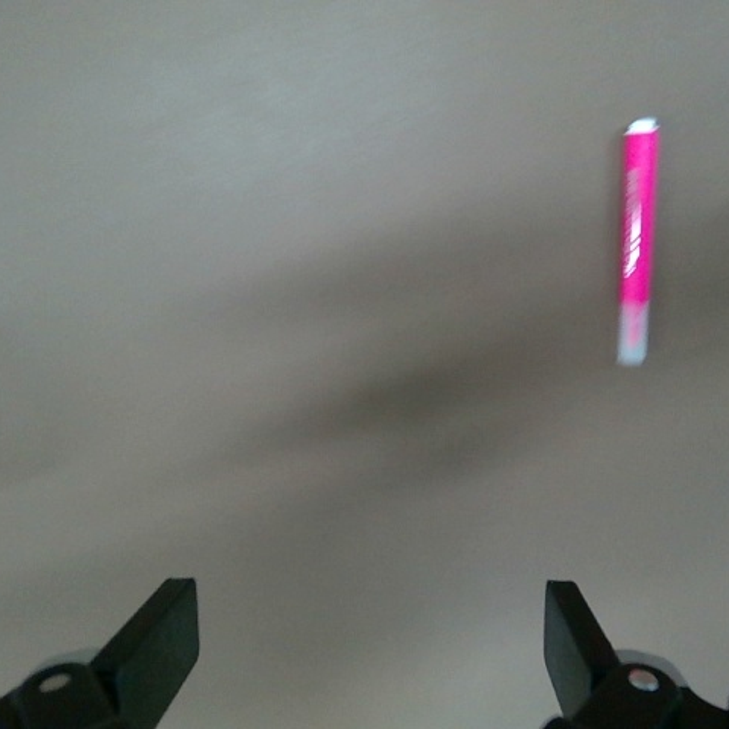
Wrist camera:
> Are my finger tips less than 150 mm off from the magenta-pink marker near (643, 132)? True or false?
False
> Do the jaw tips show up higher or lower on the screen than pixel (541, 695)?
Higher
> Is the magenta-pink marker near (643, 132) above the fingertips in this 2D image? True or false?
True
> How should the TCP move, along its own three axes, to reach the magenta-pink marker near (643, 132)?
131 mm to the right; 173 mm up; 156 mm forward
